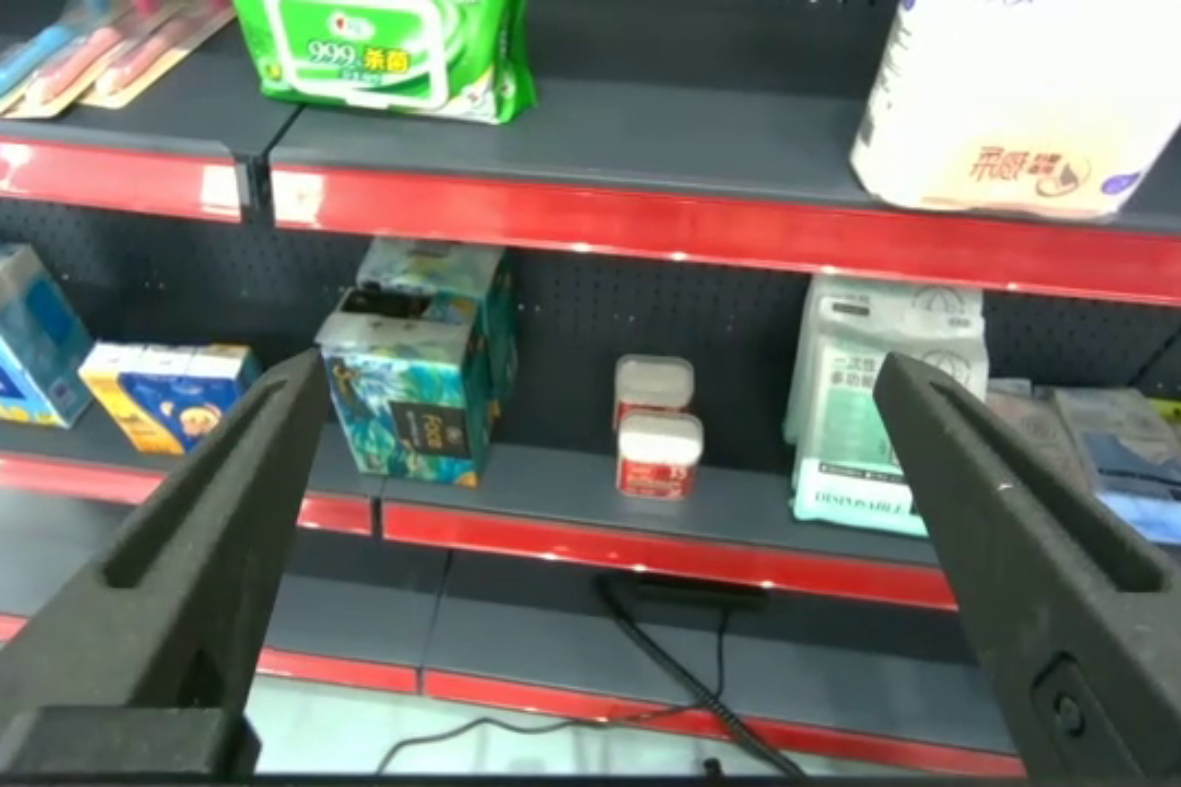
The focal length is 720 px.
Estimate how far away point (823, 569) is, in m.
0.711
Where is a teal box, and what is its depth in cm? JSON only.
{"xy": [401, 342], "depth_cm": 62.2}
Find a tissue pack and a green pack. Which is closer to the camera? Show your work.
Tissue pack: pixel (167, 390), depth ≈ 67.6 cm
Green pack: pixel (405, 55), depth ≈ 44.5 cm
Depths: 44.5 < 67.6
Answer: green pack
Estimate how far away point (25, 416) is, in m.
0.767
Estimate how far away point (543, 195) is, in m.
0.437
